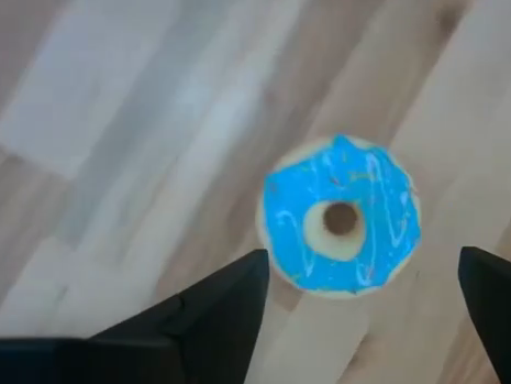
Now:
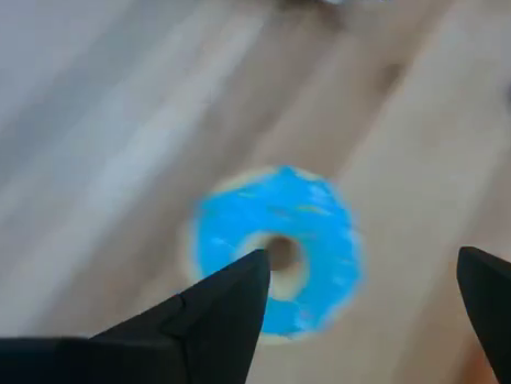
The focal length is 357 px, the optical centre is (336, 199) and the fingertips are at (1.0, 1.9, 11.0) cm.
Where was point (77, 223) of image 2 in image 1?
[172, 201]
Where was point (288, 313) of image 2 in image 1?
[351, 272]
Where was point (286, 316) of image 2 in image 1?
[349, 275]
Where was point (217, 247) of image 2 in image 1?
[282, 218]
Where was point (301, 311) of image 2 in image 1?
[364, 270]
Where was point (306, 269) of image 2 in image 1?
[364, 232]
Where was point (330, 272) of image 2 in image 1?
[389, 234]
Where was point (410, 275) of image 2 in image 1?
[475, 231]
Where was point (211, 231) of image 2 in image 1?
[276, 205]
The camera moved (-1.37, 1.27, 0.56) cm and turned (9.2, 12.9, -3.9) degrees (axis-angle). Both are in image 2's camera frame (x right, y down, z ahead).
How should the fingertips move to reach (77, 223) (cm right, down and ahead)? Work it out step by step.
In image 1: (172, 201)
Lens distortion: small
Corrected for the turn = (172, 201) rotated by (-9.2, -12.9, 3.9) degrees = (56, 248)
Parallax in y = 248 - 223 = 25 px
Pixels from centre = 248 - 199 = 49 px
Depth = (focal length · move down - pixels from centre · move ahead) / parallax = (357 · 1.27 - 49 · 0.56) / 25 = (453.39 - 27.44) / 25 = 425.95 / 25 = 17.0 cm
Right of the camera ≈ -12.5 cm
Down from the camera ≈ 1.2 cm
From the fingertips = (right, down, depth) - fingertips = (-12.5, 1.2, 17.0) - (1.0, 1.9, 11.0) = (-13.5, -0.7, 6.0) cm
Would closing now pinch that exact spot? no
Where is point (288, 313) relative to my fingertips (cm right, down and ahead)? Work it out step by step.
In image 1: (351, 272)
Lens distortion: small
Corrected for the turn = (351, 272) rotated by (-9.2, -12.9, 3.9) degrees = (261, 335)
Parallax in x = 261 - 288 = -27 px
Pixels from centre = 261 - 336 = -75 px
Depth = (focal length · move right - pixels from centre · move ahead) / parallax = (357 · (-1.37) - (-75) · 0.56) / (-27) = (-489.09 - (-42)) / (-27) = -447.09 / (-27) = 16.6 cm
Right of the camera = (x - centre x) · depth / focal length = (288 - 336) · 16.6 / 357 = -2.2 cm
Down from the camera = (y - centre y) · depth / focal length = (313 - 199) · 16.6 / 357 = 5.3 cm
From the fingertips = (right, down, depth) - fingertips = (-2.2, 5.3, 16.6) - (1.0, 1.9, 11.0) = (-3.2, 3.4, 5.6) cm
Would closing now pinch that exact spot? no
